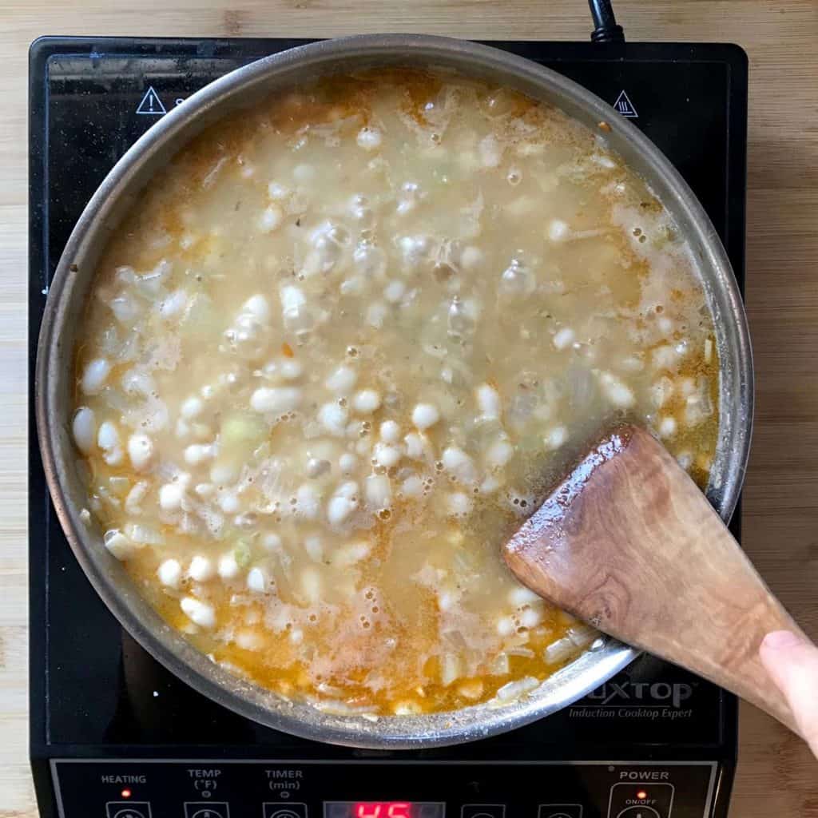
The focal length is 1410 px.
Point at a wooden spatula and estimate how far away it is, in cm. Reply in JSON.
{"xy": [653, 566], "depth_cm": 54.6}
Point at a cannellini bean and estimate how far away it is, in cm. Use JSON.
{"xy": [275, 399], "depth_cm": 56.9}
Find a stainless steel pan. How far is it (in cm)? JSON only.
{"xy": [70, 329], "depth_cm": 55.5}
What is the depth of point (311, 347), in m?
0.572
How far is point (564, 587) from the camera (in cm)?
55.5
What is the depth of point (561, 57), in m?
0.592
